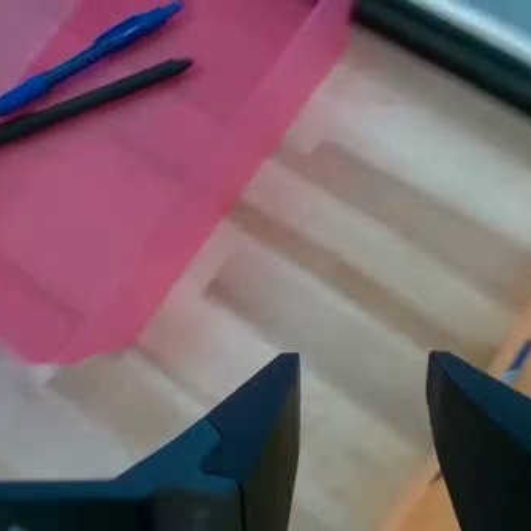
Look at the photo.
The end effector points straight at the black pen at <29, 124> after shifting 18.7cm left and 3.9cm up.
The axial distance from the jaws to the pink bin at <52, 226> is 20.0cm.
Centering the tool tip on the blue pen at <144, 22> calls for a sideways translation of 11.8cm left.
